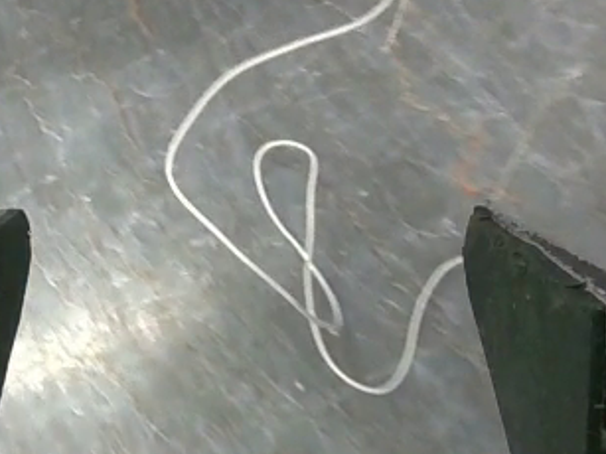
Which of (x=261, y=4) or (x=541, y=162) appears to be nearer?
(x=541, y=162)

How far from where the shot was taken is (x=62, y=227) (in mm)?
339

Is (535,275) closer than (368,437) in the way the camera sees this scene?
Yes

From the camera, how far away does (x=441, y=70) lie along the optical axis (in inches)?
14.56

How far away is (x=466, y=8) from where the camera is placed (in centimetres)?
38.2

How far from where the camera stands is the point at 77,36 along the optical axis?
1.224 feet

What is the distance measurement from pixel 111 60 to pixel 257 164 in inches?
3.62

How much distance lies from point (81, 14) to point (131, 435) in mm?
205

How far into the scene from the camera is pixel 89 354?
1.055 ft

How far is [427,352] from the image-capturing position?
1.068ft

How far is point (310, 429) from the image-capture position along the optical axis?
1.031 ft

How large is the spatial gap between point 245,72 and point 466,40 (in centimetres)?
10.9

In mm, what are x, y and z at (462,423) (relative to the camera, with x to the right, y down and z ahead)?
(62, 76, 316)

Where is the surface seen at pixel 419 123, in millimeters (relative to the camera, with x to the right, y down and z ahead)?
(54, -49, 360)

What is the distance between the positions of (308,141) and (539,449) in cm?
24.8

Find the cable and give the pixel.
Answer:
(308,255)

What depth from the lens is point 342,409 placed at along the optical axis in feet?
1.04

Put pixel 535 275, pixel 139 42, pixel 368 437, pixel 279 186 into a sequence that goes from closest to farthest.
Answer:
pixel 535 275, pixel 368 437, pixel 279 186, pixel 139 42
